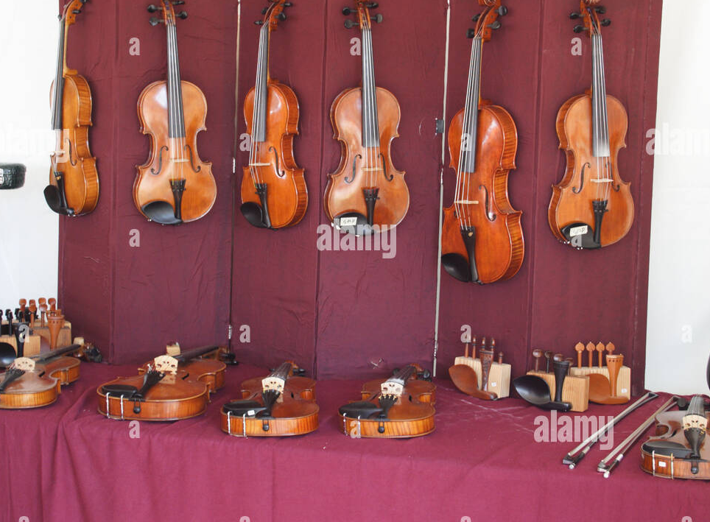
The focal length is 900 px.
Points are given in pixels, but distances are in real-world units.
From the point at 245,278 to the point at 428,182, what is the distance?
2.95 ft

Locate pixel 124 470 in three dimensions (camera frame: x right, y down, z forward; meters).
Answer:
(-0.78, 0.71, 3.04)

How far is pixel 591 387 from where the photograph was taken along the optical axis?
11.2 ft

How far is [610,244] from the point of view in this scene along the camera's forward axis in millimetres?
3384

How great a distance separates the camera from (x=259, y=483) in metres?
2.94

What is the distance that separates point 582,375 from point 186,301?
5.63 feet

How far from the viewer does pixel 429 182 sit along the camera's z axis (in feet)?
12.3

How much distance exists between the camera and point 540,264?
346 cm

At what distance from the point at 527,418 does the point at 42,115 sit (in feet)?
9.41

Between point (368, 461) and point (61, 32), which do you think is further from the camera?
point (61, 32)

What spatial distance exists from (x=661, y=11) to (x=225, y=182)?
191 centimetres

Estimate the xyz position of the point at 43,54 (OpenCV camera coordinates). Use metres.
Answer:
(-1.55, -1.03, 4.49)

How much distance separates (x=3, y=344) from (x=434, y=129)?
196 centimetres

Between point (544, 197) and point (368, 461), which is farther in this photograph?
point (544, 197)

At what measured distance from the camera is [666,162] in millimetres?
4016

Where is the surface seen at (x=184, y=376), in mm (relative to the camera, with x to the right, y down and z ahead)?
(-643, 436, 3382)

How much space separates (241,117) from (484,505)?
6.64ft

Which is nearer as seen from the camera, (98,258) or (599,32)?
(599,32)

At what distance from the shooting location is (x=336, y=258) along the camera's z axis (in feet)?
12.1

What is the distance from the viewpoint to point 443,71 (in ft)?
12.1

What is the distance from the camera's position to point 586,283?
3500mm
